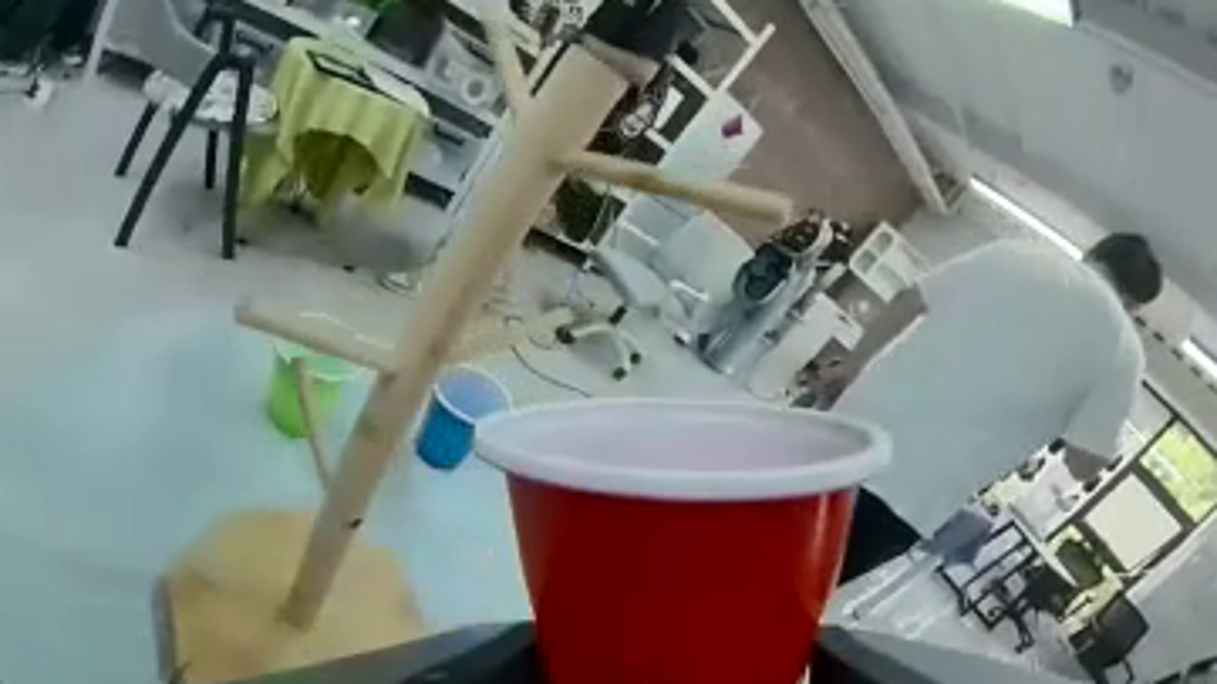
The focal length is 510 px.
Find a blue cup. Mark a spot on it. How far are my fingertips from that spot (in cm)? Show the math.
Where the fingertips would meet: at (651, 615), depth ≈ 10.7 cm
Blue cup: at (463, 399), depth ≈ 43.6 cm
Forward = object depth − fingertip depth = 43.6 − 10.7 = 32.9 cm
Right of the fingertips ≈ -19.0 cm
Down from the fingertips ≈ -3.2 cm
Total distance = √(forward² + right² + down²) = √(32.9² + (-19.0)² + (-3.2)²) = 38.1 cm
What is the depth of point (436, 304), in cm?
16.4
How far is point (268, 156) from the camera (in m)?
1.270
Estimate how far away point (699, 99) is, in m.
3.083
